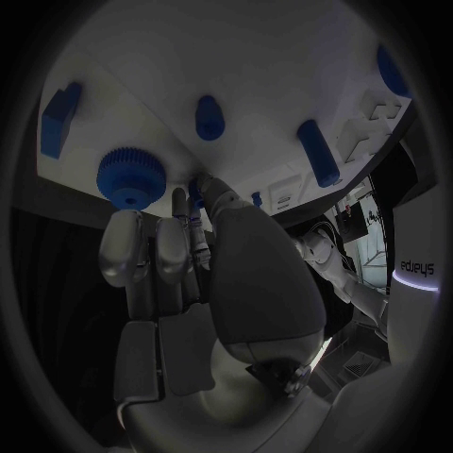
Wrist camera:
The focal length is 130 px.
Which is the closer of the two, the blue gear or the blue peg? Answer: The blue peg, I think.
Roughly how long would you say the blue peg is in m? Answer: I'd say 0.020 m.
